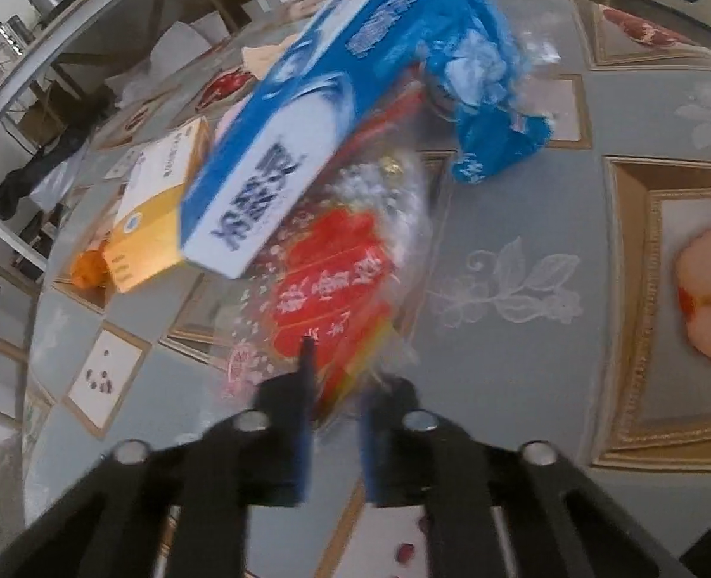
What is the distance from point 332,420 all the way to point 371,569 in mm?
57

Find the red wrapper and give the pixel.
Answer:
(329, 293)

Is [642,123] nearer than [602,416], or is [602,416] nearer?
[602,416]

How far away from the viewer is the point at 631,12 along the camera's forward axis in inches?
34.15

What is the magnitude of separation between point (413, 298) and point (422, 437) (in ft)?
0.265

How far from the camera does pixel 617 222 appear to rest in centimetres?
13.1

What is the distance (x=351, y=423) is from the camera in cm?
13.6

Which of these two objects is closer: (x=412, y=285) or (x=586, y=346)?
(x=586, y=346)

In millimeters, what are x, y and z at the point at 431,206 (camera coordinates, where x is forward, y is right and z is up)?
(173, 35, 37)

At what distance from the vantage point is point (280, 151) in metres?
0.154

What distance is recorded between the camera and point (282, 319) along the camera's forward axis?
16.2cm

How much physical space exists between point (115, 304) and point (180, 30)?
4.593ft

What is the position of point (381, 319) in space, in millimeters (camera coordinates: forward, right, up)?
(143, 9, -11)

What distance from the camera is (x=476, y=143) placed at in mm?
143

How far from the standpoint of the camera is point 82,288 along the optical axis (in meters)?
0.264

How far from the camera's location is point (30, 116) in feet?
3.683

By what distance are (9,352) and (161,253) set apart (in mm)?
1129

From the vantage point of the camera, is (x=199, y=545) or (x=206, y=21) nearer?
(x=199, y=545)
